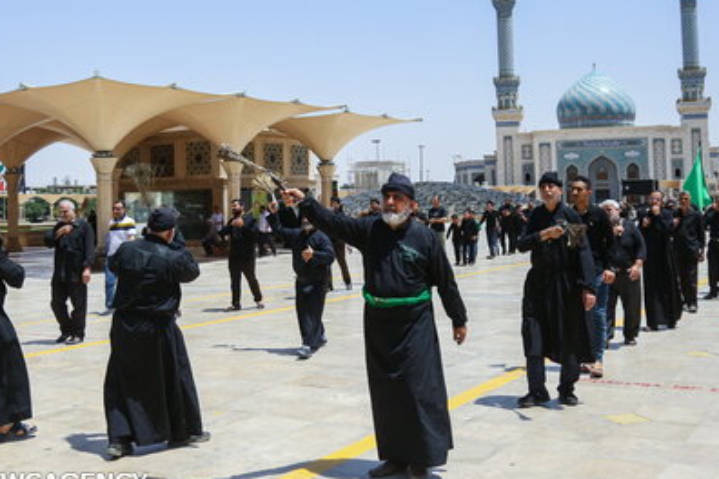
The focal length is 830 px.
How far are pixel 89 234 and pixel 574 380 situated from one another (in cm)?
535

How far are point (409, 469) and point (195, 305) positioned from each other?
27.4ft

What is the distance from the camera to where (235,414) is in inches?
220

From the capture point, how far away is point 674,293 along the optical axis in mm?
8942

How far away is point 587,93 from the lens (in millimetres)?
75204

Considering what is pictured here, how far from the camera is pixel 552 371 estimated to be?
690 centimetres

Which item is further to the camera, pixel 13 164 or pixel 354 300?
pixel 13 164

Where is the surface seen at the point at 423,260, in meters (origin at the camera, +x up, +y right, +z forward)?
(-0.11, 0.33, 4.31)

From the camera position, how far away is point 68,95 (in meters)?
20.8

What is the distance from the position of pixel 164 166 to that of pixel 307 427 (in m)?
23.7

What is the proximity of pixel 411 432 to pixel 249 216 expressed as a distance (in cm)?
685

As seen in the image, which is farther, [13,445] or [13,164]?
[13,164]

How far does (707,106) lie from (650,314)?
69.6 meters

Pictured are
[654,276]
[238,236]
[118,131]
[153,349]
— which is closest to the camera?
[153,349]

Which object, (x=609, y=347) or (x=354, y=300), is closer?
(x=609, y=347)

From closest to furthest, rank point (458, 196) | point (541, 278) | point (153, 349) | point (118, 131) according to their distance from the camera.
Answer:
point (153, 349)
point (541, 278)
point (118, 131)
point (458, 196)

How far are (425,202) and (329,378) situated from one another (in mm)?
55817

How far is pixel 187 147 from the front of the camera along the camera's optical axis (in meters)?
27.3

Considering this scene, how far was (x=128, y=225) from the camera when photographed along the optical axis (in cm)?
976

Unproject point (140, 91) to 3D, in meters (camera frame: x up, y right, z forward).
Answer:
(3.78, -5.58, 21.06)

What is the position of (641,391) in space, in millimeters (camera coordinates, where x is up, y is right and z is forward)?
(-1085, 2028, 6012)

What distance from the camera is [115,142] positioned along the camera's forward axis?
22.5m

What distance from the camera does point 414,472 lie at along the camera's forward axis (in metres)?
4.14
